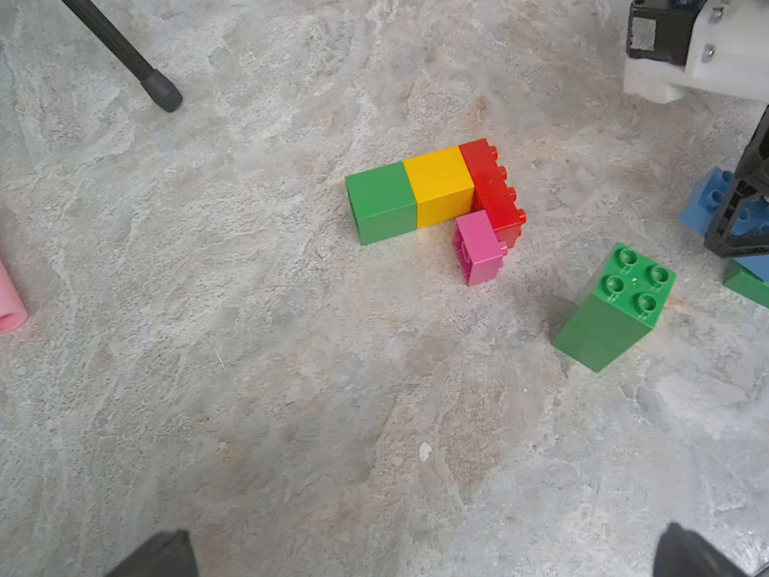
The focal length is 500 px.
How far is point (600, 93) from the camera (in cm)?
37.0
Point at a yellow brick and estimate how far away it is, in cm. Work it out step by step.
Location: (439, 184)
Edge pixels: (431, 153), (449, 219)
Span in the image = √((449 - 431)² + (219 - 153)²) = 68 px
Actual span ≈ 4.1 cm
Distance from the camera = focal length · actual span / span in the image = 500 · 4.1 / 68 = 30.1 cm
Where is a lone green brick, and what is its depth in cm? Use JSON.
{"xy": [764, 287], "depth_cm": 29.1}
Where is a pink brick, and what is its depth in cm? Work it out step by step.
Location: (477, 251)
Edge pixels: (469, 214), (491, 279)
Span in the image = √((491 - 469)² + (279 - 214)²) = 69 px
Actual span ≈ 4.0 cm
Distance from the camera = focal length · actual span / span in the image = 500 · 4.0 / 69 = 29.0 cm
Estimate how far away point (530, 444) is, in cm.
27.3
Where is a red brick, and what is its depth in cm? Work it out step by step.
Location: (497, 184)
Edge pixels: (469, 142), (513, 246)
Span in the image = √((513 - 469)² + (246 - 142)²) = 113 px
Actual span ≈ 6.9 cm
Distance from the camera = focal length · actual span / span in the image = 500 · 6.9 / 113 = 30.5 cm
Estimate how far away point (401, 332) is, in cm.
29.8
